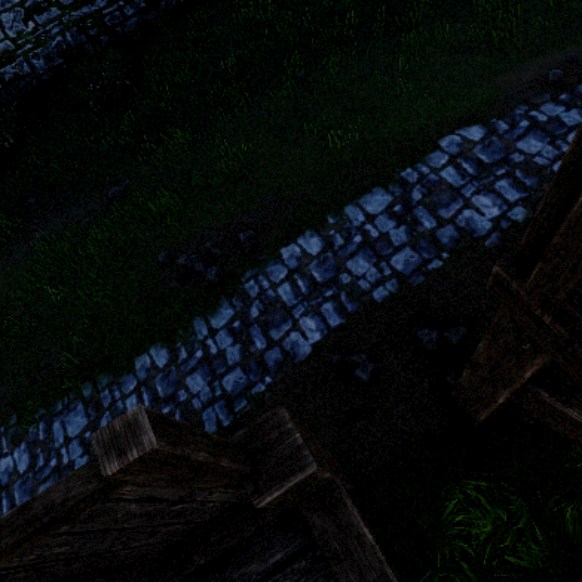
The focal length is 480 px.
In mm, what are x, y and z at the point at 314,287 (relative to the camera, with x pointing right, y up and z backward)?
(303, 93, -6731)

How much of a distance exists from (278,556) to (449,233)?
447cm

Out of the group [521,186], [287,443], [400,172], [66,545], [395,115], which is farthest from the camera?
[395,115]

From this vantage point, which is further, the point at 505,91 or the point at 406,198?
the point at 505,91

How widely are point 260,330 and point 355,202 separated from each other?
230 centimetres

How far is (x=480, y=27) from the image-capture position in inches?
402

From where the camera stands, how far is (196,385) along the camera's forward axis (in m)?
6.85

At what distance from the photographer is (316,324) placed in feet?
21.5

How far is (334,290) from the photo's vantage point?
6623 mm

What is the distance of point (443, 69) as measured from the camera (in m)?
9.43

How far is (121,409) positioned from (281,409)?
5.42 meters

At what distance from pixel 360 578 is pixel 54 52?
15161mm

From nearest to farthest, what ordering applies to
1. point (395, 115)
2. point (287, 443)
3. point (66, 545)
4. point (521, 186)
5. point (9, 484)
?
point (66, 545) → point (287, 443) → point (521, 186) → point (9, 484) → point (395, 115)

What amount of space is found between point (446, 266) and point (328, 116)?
4974mm

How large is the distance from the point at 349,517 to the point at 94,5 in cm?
1469

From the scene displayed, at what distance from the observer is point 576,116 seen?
6444mm

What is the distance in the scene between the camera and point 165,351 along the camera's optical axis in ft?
23.7

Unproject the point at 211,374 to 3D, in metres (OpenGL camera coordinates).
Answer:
(-1.13, -1.13, -6.83)

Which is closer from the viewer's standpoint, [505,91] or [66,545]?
[66,545]

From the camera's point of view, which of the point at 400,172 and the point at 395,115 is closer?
the point at 400,172

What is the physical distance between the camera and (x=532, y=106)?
6.72 m

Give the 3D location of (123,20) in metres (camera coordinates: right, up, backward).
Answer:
(-5.13, 8.34, -13.20)

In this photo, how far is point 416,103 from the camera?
27.9 feet
